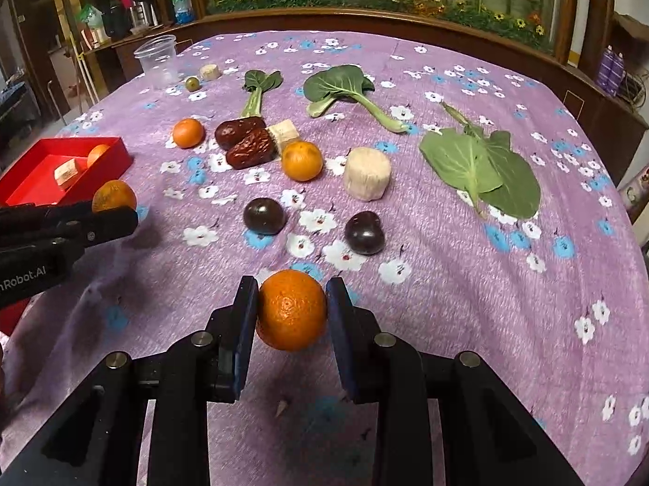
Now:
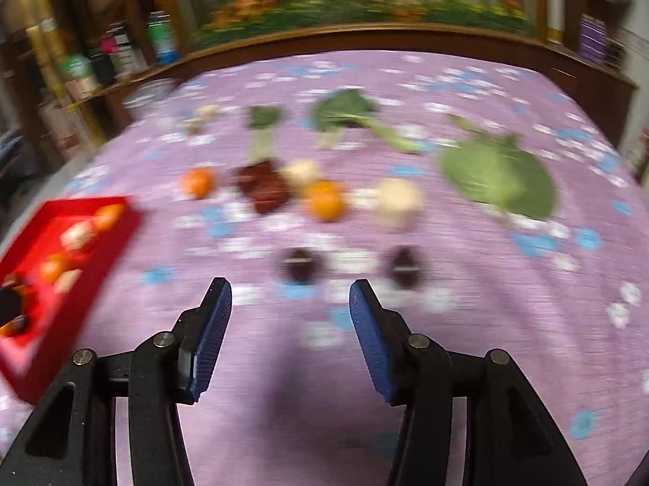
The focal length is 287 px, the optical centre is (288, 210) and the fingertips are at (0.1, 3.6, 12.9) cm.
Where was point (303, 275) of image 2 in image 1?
[266, 225]
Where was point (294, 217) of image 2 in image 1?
[269, 173]
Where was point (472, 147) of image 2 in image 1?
[458, 136]
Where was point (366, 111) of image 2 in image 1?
[361, 88]
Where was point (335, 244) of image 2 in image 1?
[302, 203]
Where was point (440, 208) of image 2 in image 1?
[414, 186]
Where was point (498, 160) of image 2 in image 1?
[482, 153]
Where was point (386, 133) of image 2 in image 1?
[376, 110]
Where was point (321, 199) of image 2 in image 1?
[296, 158]
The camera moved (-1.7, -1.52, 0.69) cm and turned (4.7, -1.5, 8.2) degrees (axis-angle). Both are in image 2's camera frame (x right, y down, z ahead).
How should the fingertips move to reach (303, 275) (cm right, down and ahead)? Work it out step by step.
Match in image 1: (266, 225)
Lens distortion: small
Without the rotation = (266, 225) rotated by (-4.7, 1.5, -8.2) degrees = (277, 251)
Disparity in x = 277 - 303 = -26 px
Pixels from centre = 277 - 288 = -11 px
Depth = (focal length × move right - pixels from centre × move ahead) / disparity = (287 × (-1.7) - (-11) × 0.69) / (-26) = (-487.9 - (-7.59)) / (-26) = -480.31 / (-26) = 18.5 cm
Right of the camera = (x - centre x) × depth / focal length = (303 - 288) × 18.5 / 287 = 1.0 cm
Down from the camera = (y - centre y) × depth / focal length = (275 - 210) × 18.5 / 287 = 4.2 cm
From the fingertips = (right, down, depth) - fingertips = (1.0, 4.2, 18.5) - (0.1, 3.6, 12.9) = (0.9, 0.6, 5.6) cm
Between the fingers? no
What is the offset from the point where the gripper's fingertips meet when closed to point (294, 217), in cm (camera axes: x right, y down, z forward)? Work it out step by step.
Match in image 1: (269, 173)
Lens distortion: small
Without the rotation = (269, 173) rotated by (-4.7, 1.5, -8.2) degrees = (273, 199)
Disparity in x = 273 - 294 = -21 px
Pixels from centre = 273 - 288 = -15 px
Depth = (focal length × move right - pixels from centre × move ahead) / disparity = (287 × (-1.7) - (-15) × 0.69) / (-21) = (-487.9 - (-10.35)) / (-21) = -477.55 / (-21) = 22.7 cm
Right of the camera = (x - centre x) × depth / focal length = (294 - 288) × 22.7 / 287 = 0.5 cm
Down from the camera = (y - centre y) × depth / focal length = (217 - 210) × 22.7 / 287 = 0.6 cm
From the fingertips = (right, down, depth) - fingertips = (0.5, 0.6, 22.7) - (0.1, 3.6, 12.9) = (0.4, -3.0, 9.8) cm
Between the fingers? no
